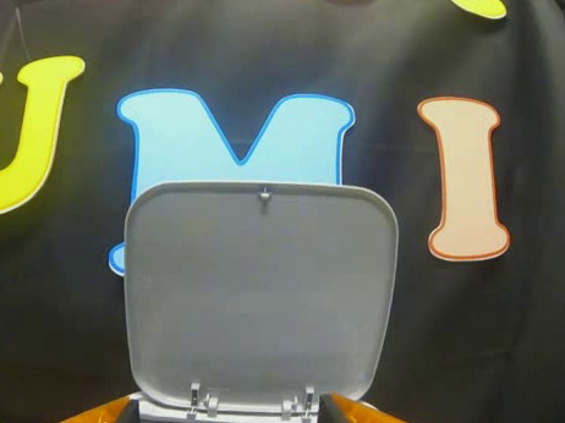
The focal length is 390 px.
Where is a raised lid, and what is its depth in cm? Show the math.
Pixel: (262, 292)
Endpoints: (124, 296), (390, 307)
Size in the image = √((390 - 124)² + (307 - 296)²) = 266 px
Physical size ≈ 19.7 cm
Depth = focal length × physical size / size in the image = 390 × 19.7 / 266 = 28.9 cm
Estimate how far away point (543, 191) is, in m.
0.525
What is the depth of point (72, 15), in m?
0.535
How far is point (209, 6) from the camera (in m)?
0.541
